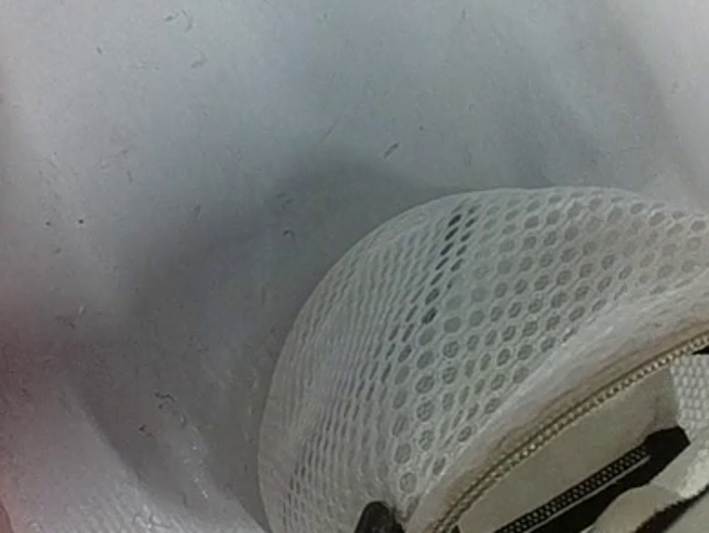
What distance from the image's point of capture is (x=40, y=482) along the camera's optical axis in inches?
6.53

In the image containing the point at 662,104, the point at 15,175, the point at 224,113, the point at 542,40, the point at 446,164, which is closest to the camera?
the point at 15,175

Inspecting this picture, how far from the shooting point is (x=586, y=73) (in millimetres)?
251

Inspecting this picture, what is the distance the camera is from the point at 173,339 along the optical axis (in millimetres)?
184

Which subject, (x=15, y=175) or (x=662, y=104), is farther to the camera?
(x=662, y=104)

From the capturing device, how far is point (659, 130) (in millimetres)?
269

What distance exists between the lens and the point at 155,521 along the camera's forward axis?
179 millimetres

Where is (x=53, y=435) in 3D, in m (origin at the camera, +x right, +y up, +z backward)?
(-0.091, -0.052, -0.168)

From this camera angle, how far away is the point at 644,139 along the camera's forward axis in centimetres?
26.4

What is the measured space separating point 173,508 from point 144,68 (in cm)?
13.7

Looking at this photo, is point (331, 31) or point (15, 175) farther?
point (331, 31)

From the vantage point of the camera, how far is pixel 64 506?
0.552 ft

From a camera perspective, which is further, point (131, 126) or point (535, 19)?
point (535, 19)

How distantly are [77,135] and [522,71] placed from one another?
0.17 metres

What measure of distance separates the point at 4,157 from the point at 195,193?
0.06 metres

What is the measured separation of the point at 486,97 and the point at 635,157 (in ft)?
0.28

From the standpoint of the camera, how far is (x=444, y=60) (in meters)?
0.22

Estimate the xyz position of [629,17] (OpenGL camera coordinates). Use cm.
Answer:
(13.4, 12.1, -26.5)

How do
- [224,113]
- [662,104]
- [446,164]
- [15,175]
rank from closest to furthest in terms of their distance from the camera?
[15,175] → [224,113] → [446,164] → [662,104]

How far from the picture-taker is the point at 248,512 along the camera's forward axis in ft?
0.62

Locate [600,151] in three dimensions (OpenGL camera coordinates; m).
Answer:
(0.106, 0.049, -0.251)

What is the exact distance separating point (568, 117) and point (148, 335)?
185 millimetres

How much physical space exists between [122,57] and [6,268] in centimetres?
7.4
